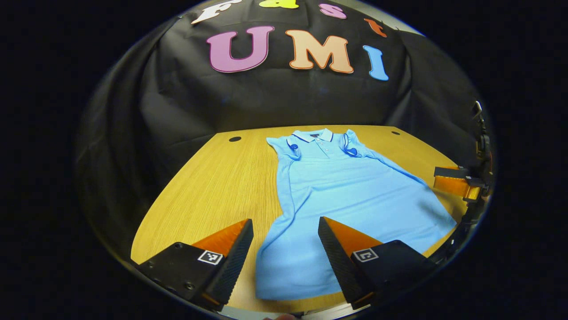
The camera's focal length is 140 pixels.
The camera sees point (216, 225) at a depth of 19.8 cm.
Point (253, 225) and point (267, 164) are 19.6 cm apart.
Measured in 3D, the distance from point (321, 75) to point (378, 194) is 60.1 cm.
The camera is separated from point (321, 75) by 51.9 cm.
